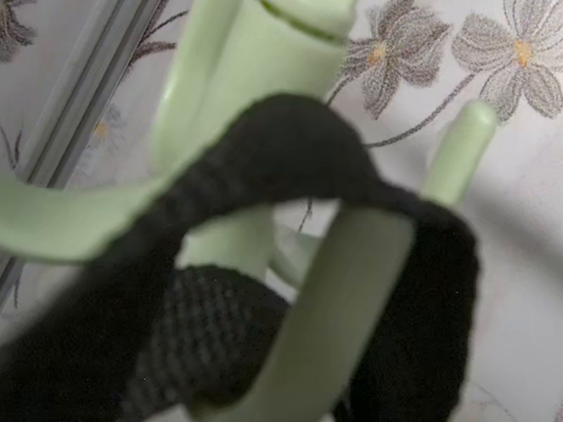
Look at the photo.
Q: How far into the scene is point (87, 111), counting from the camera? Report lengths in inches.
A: 25.5 inches
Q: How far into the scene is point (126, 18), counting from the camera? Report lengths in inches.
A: 23.9 inches
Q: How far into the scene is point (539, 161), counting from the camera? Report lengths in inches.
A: 17.1 inches
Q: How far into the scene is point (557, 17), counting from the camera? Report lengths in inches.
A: 16.7 inches
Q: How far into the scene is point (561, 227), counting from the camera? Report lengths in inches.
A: 16.8 inches
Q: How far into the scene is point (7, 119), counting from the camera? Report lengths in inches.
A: 24.3 inches
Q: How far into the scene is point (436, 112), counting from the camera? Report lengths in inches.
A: 18.7 inches
